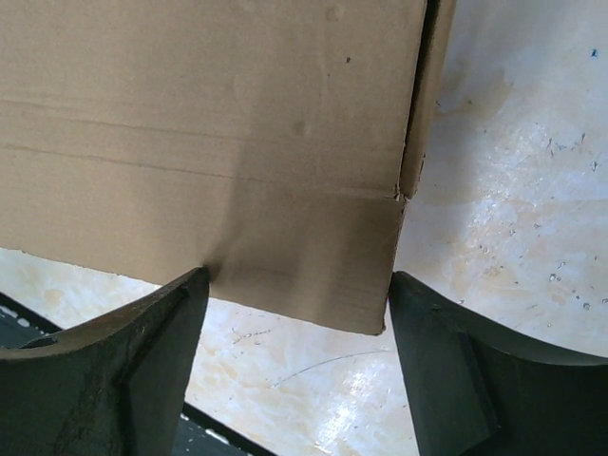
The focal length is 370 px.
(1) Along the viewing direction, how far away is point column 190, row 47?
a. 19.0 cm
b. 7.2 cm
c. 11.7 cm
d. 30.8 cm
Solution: c
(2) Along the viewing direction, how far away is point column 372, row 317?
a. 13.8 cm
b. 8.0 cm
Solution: a
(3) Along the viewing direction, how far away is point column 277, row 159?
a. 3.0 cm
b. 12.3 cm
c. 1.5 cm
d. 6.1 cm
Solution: b
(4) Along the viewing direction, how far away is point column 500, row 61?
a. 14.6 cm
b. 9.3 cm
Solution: a
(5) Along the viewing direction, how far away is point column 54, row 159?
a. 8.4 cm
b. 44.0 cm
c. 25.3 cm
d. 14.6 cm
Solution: d
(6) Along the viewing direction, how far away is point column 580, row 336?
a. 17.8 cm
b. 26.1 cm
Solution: a
